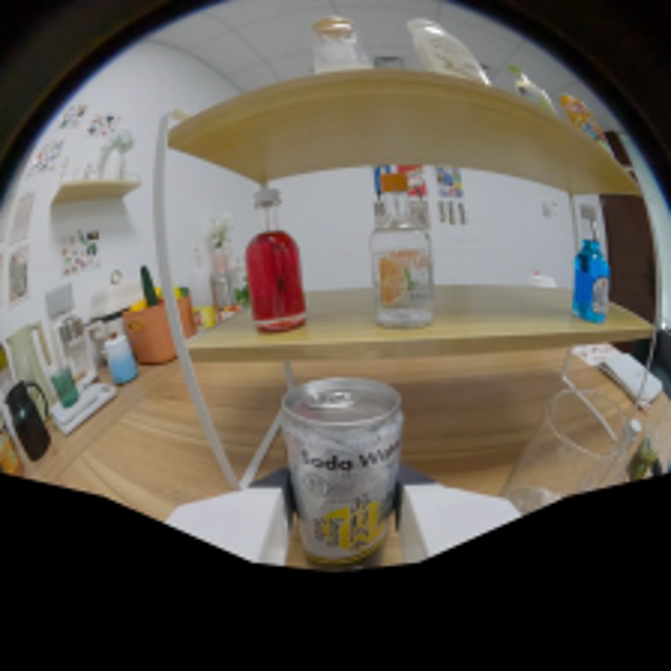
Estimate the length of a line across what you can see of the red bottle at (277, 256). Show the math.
True span ~ 3.4 cm
Edge pixels: (247, 261), (298, 254)
Span in the image = sqrt((298 - 247)**2 + (261 - 254)**2) = 51 px
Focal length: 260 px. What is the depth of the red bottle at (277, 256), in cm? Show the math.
Distance from the camera = focal length * true span / span in the image = 260 * 3.4 / 51 = 17.3 cm
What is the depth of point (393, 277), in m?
0.146
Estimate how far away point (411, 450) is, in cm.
26.0
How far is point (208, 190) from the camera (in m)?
1.232
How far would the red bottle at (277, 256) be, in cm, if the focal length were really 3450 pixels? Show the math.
Distance from the camera = focal length * true span / span in the image = 3450 * 3.4 / 51 = 230.0 cm
